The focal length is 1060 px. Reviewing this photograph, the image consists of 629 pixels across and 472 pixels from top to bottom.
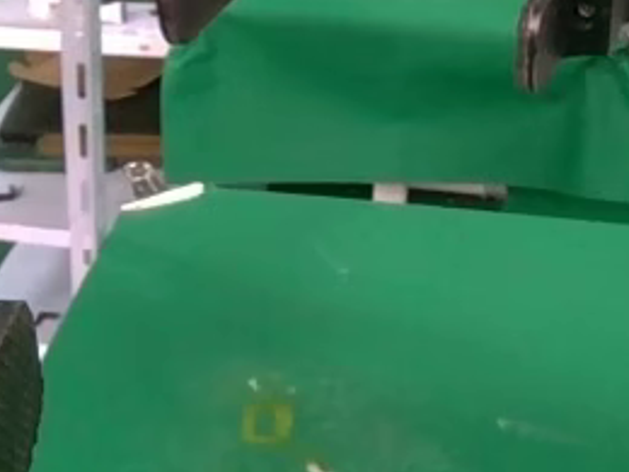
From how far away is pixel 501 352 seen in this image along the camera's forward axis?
0.807 meters

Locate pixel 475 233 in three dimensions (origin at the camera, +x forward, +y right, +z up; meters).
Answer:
(0.950, 0.144, 0.002)

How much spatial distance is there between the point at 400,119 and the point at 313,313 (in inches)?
26.22

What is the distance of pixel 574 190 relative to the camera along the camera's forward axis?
145.9 cm

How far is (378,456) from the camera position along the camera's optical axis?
0.702 metres

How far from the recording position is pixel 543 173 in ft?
4.847

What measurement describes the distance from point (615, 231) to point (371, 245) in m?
0.234

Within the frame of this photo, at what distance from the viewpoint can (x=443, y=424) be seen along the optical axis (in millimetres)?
735

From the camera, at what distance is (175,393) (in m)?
0.737

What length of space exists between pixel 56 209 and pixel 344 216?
33.64 inches

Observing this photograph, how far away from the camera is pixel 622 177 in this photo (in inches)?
57.06

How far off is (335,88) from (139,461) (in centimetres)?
84.1

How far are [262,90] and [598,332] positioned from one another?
28.43 inches

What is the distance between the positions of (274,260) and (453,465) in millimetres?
264

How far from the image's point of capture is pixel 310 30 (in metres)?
1.400

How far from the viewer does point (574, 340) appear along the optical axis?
32.68 inches

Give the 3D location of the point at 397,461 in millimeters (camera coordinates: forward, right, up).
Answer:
(700, 55, -150)

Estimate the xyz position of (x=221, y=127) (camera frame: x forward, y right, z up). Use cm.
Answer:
(145.3, -12.8, 14.9)
